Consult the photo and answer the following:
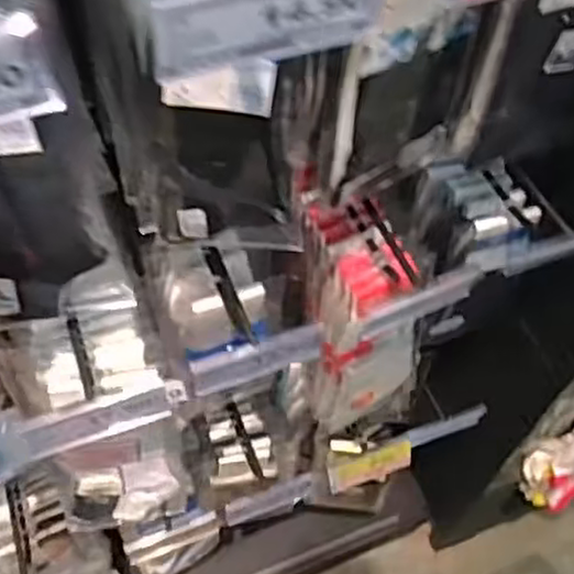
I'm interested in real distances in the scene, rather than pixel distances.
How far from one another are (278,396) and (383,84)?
0.591 meters

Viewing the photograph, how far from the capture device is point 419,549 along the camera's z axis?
4.304ft

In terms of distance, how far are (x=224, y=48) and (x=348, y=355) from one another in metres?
0.436

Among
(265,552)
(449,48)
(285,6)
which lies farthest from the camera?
(265,552)

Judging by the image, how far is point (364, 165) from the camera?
0.538m

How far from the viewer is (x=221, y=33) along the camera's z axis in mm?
312

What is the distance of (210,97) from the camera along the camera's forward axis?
44.3 cm

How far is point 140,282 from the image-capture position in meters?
0.664

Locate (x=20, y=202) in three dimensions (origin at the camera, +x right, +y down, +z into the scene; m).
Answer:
(-0.154, -0.049, 0.448)

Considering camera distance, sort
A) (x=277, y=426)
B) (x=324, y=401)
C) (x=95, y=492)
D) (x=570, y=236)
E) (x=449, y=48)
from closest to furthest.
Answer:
(x=449, y=48) < (x=570, y=236) < (x=95, y=492) < (x=324, y=401) < (x=277, y=426)

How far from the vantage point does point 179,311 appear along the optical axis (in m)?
0.675

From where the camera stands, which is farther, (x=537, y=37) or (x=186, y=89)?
(x=537, y=37)

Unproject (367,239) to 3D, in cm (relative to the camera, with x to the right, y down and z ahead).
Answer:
(6.9, -4.1, 66.5)

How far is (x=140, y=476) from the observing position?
28.29 inches

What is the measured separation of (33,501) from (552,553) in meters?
0.895

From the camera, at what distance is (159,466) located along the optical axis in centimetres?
72.1

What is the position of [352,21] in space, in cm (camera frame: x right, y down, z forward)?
(2.8, -11.4, 33.0)

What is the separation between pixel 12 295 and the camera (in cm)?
50.1

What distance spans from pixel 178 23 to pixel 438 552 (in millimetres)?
1197

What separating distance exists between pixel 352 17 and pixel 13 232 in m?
0.248

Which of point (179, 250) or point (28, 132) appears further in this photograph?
point (179, 250)

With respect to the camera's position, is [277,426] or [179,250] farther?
[277,426]

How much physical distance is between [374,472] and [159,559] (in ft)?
1.084
